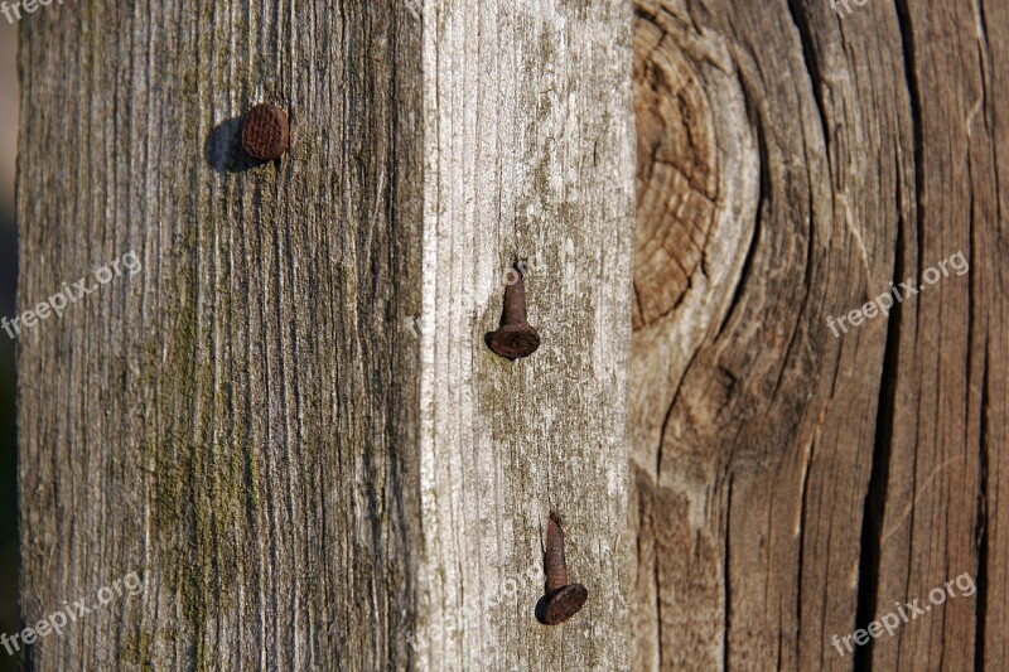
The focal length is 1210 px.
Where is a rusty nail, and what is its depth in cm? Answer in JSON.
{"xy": [558, 579], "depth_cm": 21.6}
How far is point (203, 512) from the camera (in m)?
0.216
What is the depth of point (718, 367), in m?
0.244
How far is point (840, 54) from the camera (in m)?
0.246
